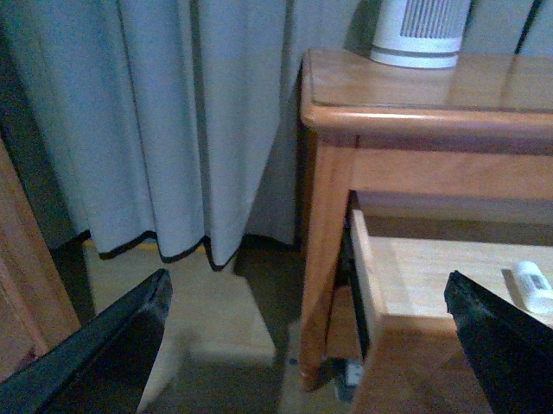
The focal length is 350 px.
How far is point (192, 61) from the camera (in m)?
0.64
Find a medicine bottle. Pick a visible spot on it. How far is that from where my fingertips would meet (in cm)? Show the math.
Where the fingertips would meet: at (306, 284), depth ≈ 10.2 cm
Medicine bottle: at (535, 287), depth ≈ 29.6 cm
Forward = object depth - fingertip depth = 29.6 - 10.2 = 19.4 cm
Right of the fingertips ≈ 21.6 cm
Down from the fingertips ≈ 4.4 cm
Straight-line distance = √(forward² + right² + down²) = √(19.4² + 21.6² + 4.4²) = 29.4 cm
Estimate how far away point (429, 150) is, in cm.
32.6
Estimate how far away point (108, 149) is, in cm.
71.1
